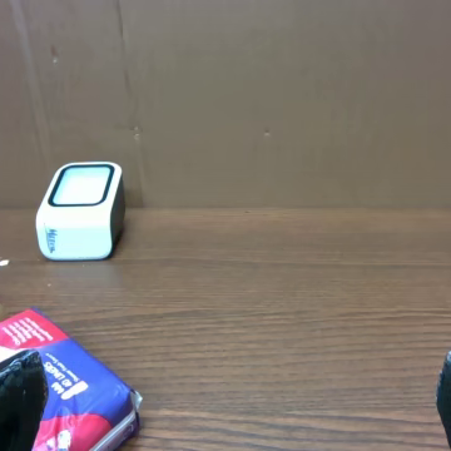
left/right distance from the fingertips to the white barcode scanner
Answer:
19.3 centimetres to the left
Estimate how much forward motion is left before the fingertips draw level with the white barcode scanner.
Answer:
38.5 centimetres
